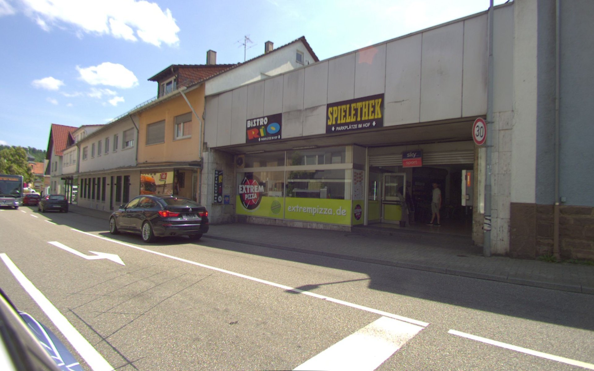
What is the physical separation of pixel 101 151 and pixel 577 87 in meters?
30.9

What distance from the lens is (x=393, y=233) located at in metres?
10.2

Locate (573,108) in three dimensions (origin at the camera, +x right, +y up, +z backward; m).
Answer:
(5.87, 1.55, -6.45)

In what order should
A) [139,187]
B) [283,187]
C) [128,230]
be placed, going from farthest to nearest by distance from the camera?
[139,187], [283,187], [128,230]

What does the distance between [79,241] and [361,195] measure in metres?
9.68

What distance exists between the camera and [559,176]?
653cm

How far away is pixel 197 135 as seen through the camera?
15.4 metres

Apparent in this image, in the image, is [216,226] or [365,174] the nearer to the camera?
[216,226]

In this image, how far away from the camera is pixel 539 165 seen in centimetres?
675

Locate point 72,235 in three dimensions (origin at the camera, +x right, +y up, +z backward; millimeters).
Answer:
(-7984, -1807, -11188)

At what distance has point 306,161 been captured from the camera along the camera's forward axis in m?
17.5

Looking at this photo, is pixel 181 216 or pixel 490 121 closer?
pixel 490 121

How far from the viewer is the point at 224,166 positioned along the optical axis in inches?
603

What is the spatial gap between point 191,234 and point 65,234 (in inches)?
237

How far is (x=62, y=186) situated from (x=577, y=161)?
5583 cm

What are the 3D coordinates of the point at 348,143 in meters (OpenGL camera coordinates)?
(2.05, 1.47, -11.31)

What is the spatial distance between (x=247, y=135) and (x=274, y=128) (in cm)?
155

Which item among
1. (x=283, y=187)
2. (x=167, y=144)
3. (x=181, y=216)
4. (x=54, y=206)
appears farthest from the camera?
(x=54, y=206)

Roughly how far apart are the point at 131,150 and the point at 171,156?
5.84 meters

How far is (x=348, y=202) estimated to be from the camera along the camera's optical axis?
11356mm

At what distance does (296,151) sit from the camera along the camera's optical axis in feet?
44.7

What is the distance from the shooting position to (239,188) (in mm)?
15384
